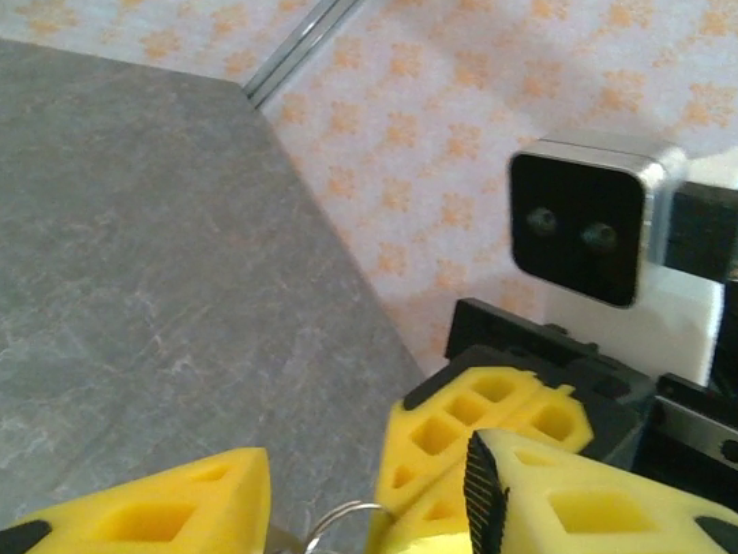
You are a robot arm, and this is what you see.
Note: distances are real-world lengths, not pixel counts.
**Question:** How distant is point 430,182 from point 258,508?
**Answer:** ~0.696 m

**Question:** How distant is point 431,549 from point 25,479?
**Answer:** ~0.330 m

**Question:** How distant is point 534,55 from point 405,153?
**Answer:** ~0.210 m

